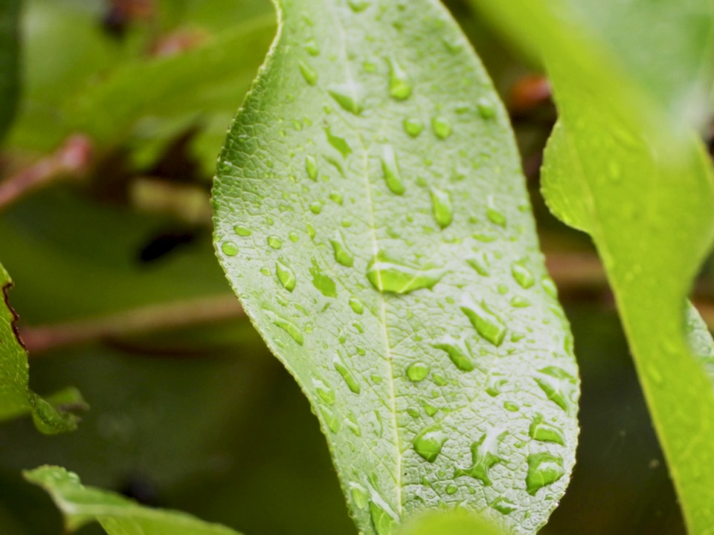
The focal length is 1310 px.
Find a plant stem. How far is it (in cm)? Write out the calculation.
Position in the image: (132, 322)
Endpoints: (22, 339), (239, 305)
Size in pixels = sqrt((239 - 22)**2 + (339 - 305)**2) = 220 px
Real size ~ 3.1 cm
Depth = focal length * real size / size in pixels = 1310 * 3.1 / 220 = 18.5 cm
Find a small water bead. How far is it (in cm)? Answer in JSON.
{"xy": [401, 277], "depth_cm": 11.9}
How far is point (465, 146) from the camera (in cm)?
12.1
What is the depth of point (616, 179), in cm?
11.3
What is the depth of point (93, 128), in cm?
17.2
